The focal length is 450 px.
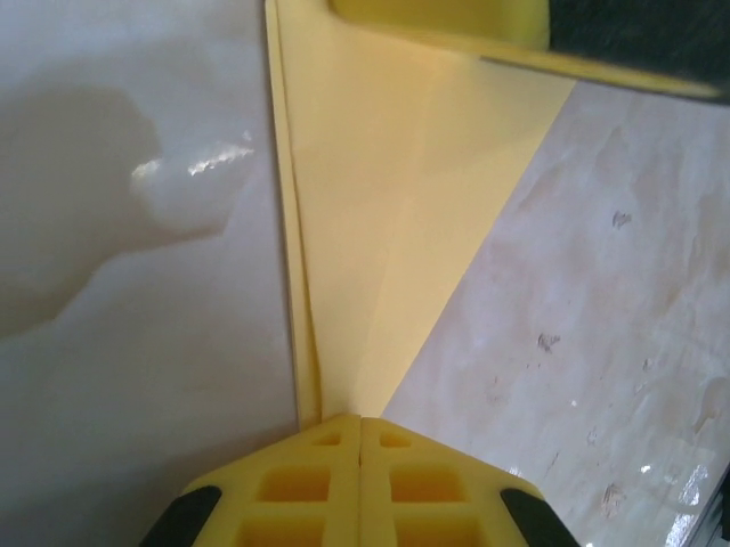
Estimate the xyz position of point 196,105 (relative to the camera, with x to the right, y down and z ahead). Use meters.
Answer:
(-0.024, -0.026, 0.068)

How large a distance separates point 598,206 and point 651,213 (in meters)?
0.04

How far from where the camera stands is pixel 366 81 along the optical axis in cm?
8.5

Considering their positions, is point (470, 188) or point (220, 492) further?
point (470, 188)

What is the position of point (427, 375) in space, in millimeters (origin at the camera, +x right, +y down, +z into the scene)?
(16, 23, 107)

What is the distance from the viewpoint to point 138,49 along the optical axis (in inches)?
2.45

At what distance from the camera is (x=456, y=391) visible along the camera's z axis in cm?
11.4

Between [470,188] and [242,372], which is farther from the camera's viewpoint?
[470,188]

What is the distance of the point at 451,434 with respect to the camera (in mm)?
115

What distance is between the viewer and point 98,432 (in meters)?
0.07

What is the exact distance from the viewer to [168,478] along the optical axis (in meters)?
0.07

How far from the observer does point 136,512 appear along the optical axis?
7.1 cm

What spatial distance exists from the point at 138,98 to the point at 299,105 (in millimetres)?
26

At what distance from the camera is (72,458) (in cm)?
6.5

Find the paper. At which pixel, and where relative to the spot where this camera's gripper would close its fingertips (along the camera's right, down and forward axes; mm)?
[376,229], offset (3, -44, -2)

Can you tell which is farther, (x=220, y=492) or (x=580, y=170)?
(x=580, y=170)

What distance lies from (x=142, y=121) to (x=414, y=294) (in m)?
0.06

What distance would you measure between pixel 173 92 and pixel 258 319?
38 millimetres
